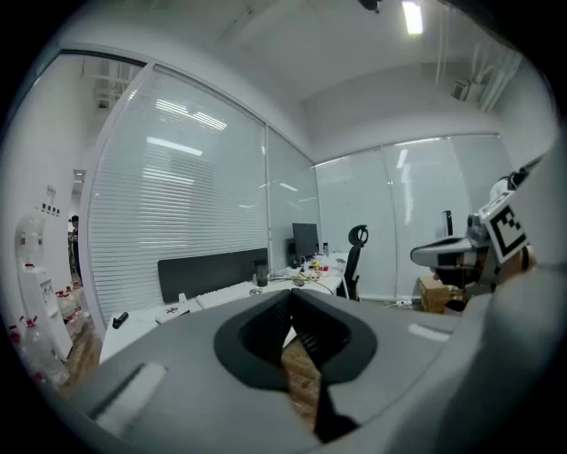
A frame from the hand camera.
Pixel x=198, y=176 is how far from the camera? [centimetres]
74.0 centimetres
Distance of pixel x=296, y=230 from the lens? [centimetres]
129.8 centimetres
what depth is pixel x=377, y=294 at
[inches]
62.0 inches
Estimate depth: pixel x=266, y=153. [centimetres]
126.3 centimetres
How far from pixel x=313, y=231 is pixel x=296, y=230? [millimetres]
423 millimetres
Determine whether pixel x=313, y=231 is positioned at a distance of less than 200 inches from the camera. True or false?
True
